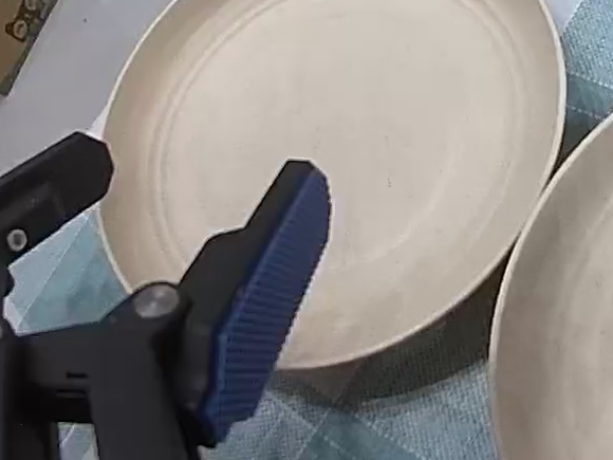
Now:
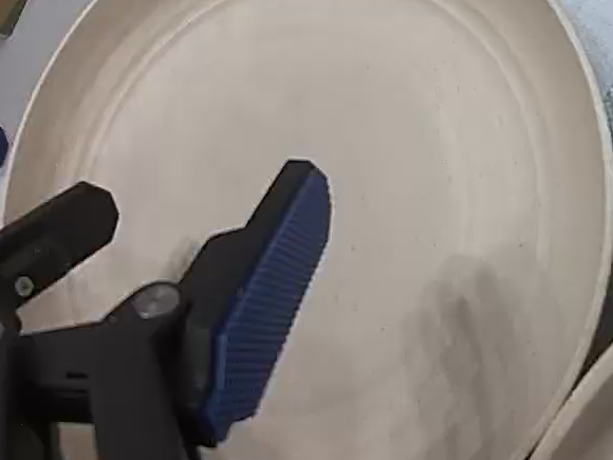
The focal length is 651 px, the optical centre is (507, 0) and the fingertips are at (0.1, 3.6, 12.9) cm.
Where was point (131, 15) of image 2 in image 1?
[195, 20]
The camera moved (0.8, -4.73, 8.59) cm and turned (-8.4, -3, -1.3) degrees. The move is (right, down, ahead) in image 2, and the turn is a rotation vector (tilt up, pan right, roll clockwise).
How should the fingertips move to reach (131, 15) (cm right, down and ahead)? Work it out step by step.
Match in image 1: (195, 20)
Lens distortion: too large to triangulate
Depth ≈ 20.4 cm
Right of the camera ≈ -13.4 cm
Down from the camera ≈ 0.5 cm
From the fingertips = (right, down, depth) - fingertips = (-13.4, 0.5, 20.4) - (0.1, 3.6, 12.9) = (-13.5, -3.1, 7.5) cm
Would the fingertips close on that exact spot? no
